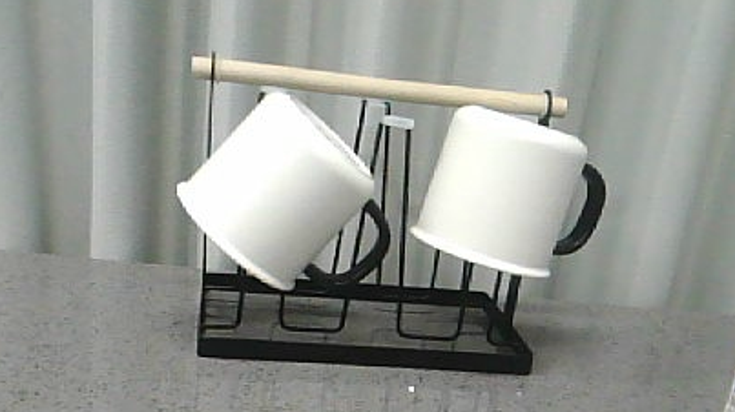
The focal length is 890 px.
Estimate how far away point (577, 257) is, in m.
0.787
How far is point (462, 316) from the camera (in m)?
0.676
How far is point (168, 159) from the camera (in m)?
0.734
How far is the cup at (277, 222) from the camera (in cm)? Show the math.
Physical span ≈ 9.6 cm
Opposite edges: (238, 263), (351, 149)
Apparent span = √((351 - 238)² + (263 - 149)²) = 161 px
Depth = focal length × physical span / apparent span = 890 × 9.6 / 161 = 53.1 cm
